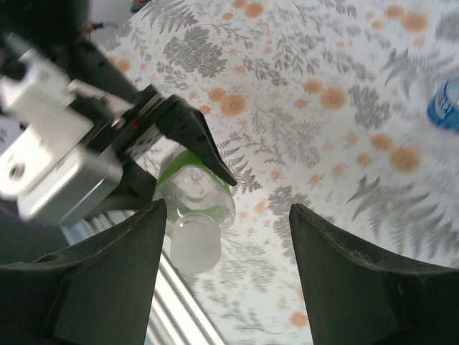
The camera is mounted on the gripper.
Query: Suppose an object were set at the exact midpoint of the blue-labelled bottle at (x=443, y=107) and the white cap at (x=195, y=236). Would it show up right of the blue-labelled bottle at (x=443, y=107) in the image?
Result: No.
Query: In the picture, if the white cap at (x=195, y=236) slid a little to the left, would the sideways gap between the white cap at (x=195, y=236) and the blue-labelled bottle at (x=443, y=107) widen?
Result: Yes.
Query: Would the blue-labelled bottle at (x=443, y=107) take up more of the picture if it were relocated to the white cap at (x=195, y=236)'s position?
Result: Yes.
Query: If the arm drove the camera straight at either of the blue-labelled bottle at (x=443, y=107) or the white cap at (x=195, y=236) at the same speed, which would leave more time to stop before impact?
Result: The blue-labelled bottle.
